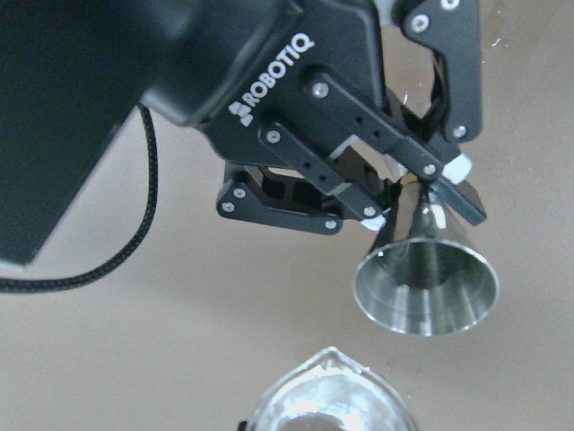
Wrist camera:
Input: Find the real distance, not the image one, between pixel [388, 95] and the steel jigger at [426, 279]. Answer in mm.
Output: 75
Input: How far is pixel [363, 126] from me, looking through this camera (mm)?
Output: 151
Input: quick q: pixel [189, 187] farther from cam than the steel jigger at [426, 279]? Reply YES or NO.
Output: YES.
